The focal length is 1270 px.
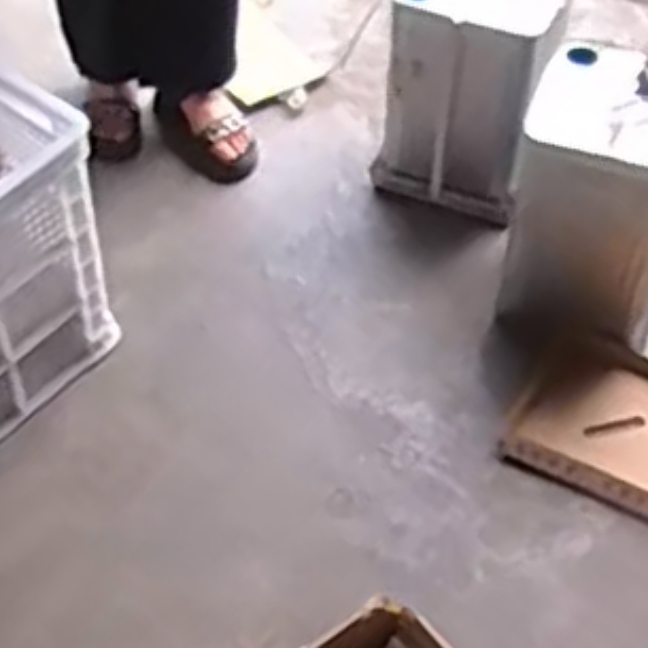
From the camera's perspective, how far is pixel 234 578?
1624 mm

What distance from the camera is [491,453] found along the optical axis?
5.825 ft

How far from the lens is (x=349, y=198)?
2098mm

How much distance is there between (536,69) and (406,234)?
1.198 feet

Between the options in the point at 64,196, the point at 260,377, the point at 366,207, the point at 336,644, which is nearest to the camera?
the point at 336,644

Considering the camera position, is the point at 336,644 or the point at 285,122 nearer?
the point at 336,644

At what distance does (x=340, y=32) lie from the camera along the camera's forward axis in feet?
8.000

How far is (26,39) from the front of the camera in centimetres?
213.1

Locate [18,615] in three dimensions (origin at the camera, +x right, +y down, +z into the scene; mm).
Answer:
(-394, 375, 1604)

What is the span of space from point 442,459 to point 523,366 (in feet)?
0.608

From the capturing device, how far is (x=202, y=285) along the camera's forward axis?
2.001 meters

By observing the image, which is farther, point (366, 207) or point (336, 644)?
point (366, 207)

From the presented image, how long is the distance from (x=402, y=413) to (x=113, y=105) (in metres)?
0.758

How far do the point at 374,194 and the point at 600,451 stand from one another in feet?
1.976

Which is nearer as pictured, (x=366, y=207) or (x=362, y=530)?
(x=362, y=530)

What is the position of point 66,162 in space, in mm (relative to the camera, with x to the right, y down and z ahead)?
(-320, -199, 1596)

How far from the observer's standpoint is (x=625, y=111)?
1.711m

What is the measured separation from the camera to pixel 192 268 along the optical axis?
2.023 meters

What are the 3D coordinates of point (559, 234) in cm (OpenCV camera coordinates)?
(33.2, -12.4, 180.4)

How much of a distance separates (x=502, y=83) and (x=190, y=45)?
0.505 metres

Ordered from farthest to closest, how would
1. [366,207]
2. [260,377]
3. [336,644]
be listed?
[366,207], [260,377], [336,644]

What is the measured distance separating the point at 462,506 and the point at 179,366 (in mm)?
469

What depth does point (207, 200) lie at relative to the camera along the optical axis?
2.130 m
